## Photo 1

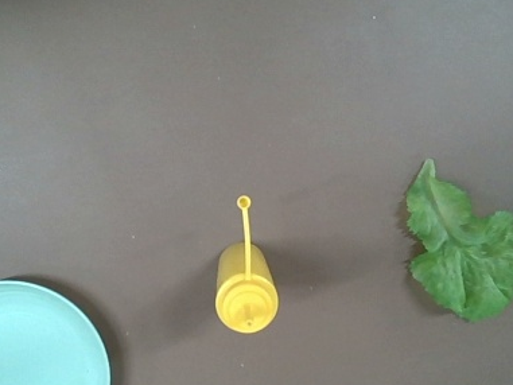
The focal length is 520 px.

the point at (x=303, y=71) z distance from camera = 52.2 centimetres
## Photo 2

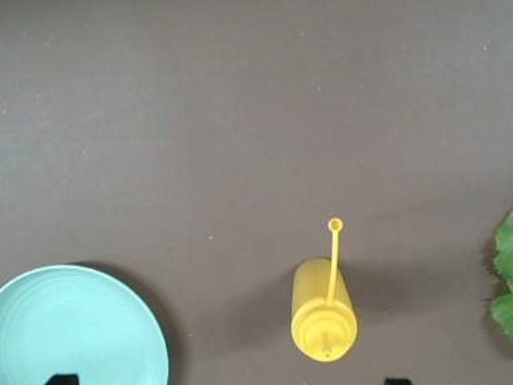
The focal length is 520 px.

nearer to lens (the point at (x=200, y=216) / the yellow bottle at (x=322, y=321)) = the yellow bottle at (x=322, y=321)
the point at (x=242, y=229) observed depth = 51.4 centimetres
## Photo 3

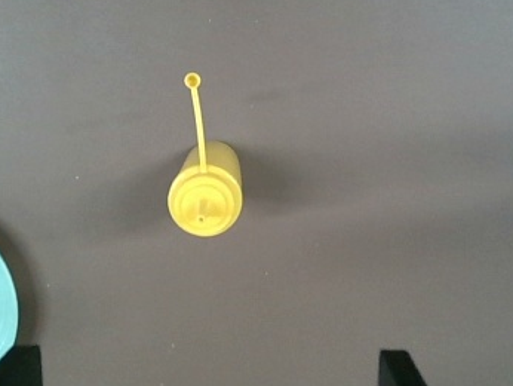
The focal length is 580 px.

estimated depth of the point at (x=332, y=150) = 51.0 centimetres
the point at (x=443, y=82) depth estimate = 50.3 centimetres
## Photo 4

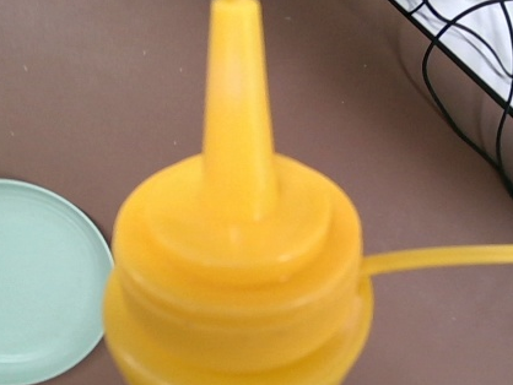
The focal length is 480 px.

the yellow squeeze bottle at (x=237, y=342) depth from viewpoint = 7.8 centimetres
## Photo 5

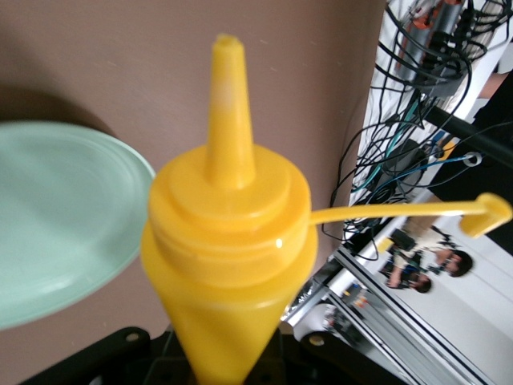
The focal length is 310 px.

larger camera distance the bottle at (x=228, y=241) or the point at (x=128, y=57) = the point at (x=128, y=57)
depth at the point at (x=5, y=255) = 24.9 centimetres
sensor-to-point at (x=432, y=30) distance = 48.6 centimetres
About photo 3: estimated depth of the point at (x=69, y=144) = 50.0 centimetres
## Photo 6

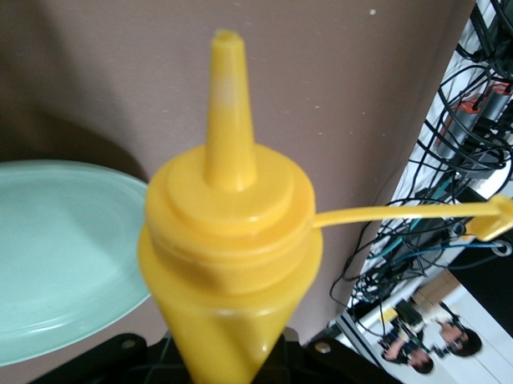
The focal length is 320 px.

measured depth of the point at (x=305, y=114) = 30.0 centimetres
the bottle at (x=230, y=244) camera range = 7.5 centimetres
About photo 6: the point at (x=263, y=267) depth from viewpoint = 7.9 centimetres
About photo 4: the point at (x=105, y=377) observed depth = 49.6 centimetres
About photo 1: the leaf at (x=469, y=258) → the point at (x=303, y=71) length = 24.8 centimetres
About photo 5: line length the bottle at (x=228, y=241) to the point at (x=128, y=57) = 20.3 centimetres
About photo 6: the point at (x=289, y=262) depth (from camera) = 8.4 centimetres
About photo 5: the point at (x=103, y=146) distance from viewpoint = 23.6 centimetres
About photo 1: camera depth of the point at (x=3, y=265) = 51.8 centimetres
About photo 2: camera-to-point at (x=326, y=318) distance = 36.5 centimetres
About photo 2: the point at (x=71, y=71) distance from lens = 51.3 centimetres
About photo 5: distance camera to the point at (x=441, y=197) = 84.9 centimetres
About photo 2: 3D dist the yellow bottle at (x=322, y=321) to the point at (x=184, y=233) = 20.1 centimetres
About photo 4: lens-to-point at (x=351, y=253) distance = 8.2 centimetres
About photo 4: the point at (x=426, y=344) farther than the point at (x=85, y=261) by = 9.3 centimetres
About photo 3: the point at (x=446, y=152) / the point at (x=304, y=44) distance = 16.1 centimetres
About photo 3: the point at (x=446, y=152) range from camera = 51.5 centimetres
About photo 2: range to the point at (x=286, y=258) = 51.3 centimetres
